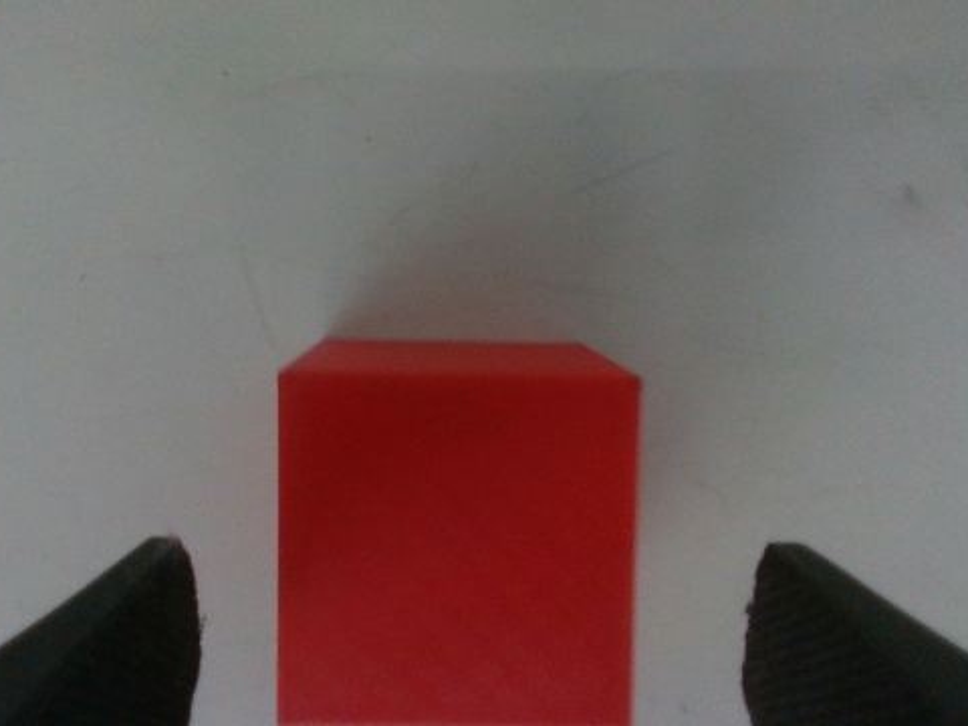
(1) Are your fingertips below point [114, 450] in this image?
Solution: Yes.
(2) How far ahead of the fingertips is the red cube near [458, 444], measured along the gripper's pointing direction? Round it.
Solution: Around 2 centimeters.
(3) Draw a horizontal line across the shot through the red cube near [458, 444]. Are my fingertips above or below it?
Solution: Below.
